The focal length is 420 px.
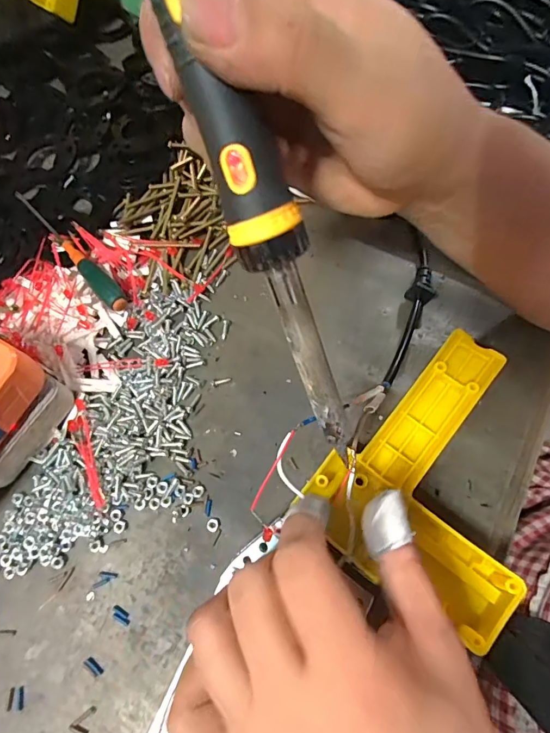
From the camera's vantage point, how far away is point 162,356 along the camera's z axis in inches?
11.46

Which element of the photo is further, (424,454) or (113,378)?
(113,378)

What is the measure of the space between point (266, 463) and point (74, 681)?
0.512 ft

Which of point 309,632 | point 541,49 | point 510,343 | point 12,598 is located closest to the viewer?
point 309,632

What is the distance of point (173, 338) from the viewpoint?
0.981ft

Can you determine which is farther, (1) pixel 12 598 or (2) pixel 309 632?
(1) pixel 12 598

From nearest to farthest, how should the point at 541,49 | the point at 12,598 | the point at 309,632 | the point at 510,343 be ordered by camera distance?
the point at 309,632
the point at 12,598
the point at 510,343
the point at 541,49

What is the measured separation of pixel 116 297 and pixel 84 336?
0.04m

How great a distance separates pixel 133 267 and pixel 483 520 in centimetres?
30.0

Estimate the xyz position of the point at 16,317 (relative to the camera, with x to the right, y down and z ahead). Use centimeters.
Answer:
(-18.4, -3.5, 29.4)

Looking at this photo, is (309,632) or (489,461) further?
(489,461)

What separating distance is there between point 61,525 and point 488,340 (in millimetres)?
305

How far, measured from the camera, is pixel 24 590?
0.23 metres

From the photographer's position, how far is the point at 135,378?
284 millimetres

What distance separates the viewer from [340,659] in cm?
11.9

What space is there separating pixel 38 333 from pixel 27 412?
6.7 cm

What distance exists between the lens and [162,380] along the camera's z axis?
284 mm

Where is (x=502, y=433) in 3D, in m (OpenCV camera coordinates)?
(0.144, 0.043, 0.266)

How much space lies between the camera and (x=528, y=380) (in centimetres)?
28.4

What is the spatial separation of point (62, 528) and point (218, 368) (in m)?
0.14

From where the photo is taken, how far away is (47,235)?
1.059ft

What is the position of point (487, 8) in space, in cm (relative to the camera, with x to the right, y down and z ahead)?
(18.6, -31.4, 38.1)

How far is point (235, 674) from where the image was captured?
0.13 m
